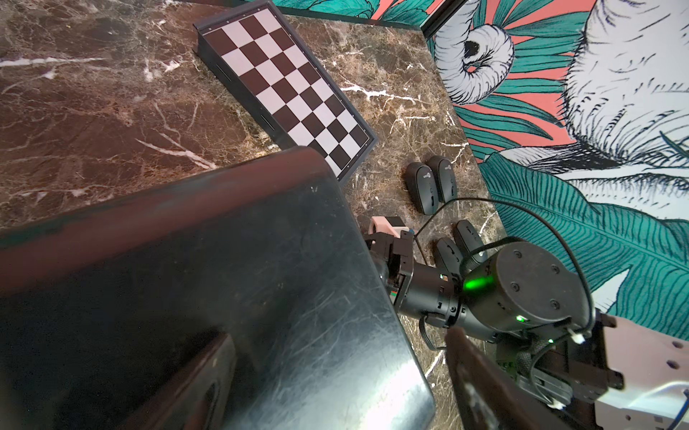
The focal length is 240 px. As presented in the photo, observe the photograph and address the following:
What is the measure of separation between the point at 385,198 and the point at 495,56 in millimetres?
468

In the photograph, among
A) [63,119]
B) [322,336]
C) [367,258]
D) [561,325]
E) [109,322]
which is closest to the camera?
[109,322]

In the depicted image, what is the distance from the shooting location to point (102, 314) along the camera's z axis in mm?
85

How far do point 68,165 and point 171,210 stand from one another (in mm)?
218

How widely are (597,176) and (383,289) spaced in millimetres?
638

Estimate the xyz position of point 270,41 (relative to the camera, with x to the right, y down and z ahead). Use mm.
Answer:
(-91, -211, 324)

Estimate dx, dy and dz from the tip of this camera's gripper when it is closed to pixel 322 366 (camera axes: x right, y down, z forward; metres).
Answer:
(-0.008, 0.021, 0.020)

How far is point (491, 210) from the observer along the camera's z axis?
575mm

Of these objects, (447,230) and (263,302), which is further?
(447,230)

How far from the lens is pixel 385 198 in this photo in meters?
0.415

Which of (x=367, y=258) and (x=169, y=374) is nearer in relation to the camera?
(x=169, y=374)

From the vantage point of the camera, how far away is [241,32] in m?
0.305

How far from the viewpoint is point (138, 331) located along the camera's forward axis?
8.8 centimetres

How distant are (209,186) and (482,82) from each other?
2.358 feet

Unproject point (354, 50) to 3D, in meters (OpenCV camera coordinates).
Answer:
(0.030, -0.282, 0.460)

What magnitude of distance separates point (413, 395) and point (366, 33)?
56.3 cm

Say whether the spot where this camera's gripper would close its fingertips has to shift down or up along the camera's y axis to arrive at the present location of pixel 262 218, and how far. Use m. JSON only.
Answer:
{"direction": "up", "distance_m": 0.046}

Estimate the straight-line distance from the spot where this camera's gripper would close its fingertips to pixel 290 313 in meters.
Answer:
0.029

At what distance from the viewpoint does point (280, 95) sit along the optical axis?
31.3 centimetres

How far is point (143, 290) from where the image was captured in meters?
0.091

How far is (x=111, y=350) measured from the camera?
84mm

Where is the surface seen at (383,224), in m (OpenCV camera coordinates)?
(0.056, 0.019, 0.304)

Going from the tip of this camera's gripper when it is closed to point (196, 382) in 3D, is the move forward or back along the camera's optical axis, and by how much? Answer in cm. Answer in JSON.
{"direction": "back", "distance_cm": 2.4}

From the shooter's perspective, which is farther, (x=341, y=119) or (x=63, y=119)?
(x=341, y=119)

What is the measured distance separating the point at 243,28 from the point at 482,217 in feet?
1.847

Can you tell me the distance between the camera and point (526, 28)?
518 millimetres

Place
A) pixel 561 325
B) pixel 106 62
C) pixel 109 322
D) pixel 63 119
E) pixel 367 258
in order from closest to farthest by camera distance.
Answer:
pixel 109 322 → pixel 367 258 → pixel 561 325 → pixel 63 119 → pixel 106 62
